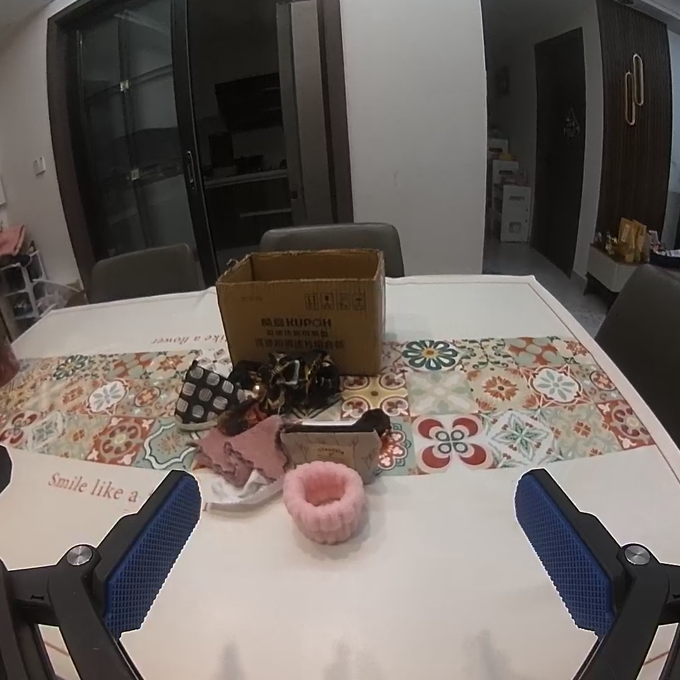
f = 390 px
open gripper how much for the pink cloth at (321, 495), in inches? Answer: 3.0 in
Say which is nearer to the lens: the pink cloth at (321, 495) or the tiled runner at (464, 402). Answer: The pink cloth
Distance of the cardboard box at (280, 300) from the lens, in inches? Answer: 20.2 in
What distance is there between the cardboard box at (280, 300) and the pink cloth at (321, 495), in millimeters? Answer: 270 mm
